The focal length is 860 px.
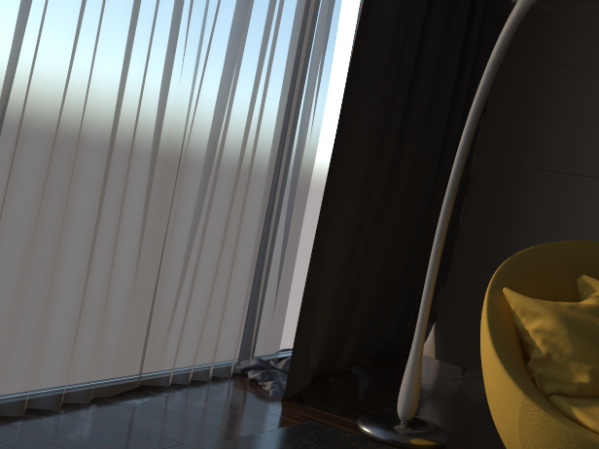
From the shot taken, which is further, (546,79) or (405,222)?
(546,79)

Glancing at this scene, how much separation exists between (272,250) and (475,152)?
1.97 meters

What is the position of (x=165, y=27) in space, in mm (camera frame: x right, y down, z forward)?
(-510, -766, 3447)

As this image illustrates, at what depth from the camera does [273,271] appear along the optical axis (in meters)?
4.46

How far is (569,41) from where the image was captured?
17.5ft

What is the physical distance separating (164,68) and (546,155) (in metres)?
2.85

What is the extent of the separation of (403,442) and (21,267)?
1.60 metres

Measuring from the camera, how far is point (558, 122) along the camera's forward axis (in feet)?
17.5

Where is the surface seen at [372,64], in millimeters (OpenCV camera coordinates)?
(361, -786, 4201)

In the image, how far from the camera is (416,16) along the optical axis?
453cm

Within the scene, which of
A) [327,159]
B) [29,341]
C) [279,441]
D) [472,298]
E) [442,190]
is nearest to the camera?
[279,441]

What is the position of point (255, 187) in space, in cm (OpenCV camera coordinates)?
(-21, -18, 421)

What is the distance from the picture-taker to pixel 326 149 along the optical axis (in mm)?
4862

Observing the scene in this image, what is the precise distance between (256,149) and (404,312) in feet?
5.92

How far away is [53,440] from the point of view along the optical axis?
2.99 m

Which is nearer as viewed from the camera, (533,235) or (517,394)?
(517,394)

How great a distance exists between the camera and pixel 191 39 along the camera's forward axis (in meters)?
3.61

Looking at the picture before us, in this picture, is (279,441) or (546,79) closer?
(279,441)

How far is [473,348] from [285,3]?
2669mm

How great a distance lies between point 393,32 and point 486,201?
1.82 m

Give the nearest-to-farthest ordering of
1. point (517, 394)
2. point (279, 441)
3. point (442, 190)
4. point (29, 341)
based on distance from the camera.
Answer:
point (279, 441) < point (517, 394) < point (29, 341) < point (442, 190)

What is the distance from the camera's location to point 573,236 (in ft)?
17.0

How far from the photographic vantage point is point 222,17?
149 inches
